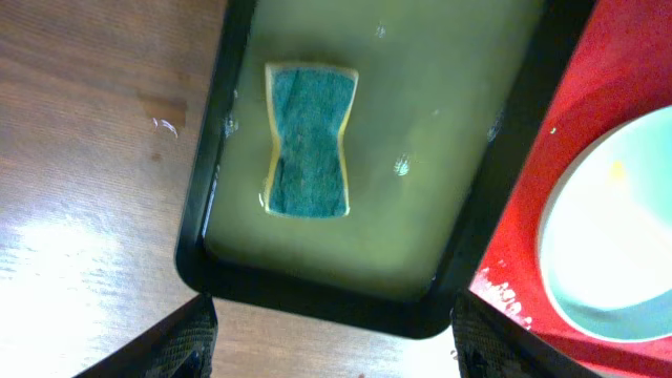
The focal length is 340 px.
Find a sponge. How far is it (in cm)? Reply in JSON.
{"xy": [309, 88], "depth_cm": 19.6}
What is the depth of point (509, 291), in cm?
27.4
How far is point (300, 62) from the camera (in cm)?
21.6
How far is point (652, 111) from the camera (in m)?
0.241
